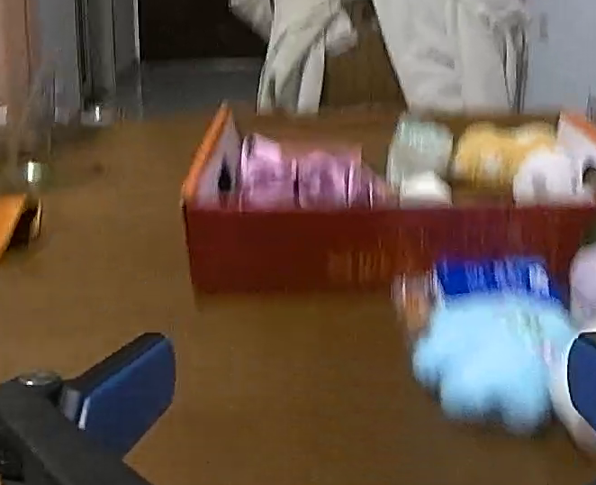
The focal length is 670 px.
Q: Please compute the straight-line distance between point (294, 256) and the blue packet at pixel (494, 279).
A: distance from point (294, 256) to the blue packet at pixel (494, 279) is roughly 126 millimeters
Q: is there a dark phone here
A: Nope
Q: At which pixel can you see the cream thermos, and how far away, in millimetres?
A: This photo doesn't show any cream thermos.
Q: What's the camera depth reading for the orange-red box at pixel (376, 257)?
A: Seen from the camera, the orange-red box at pixel (376, 257) lies at a depth of 425 millimeters.
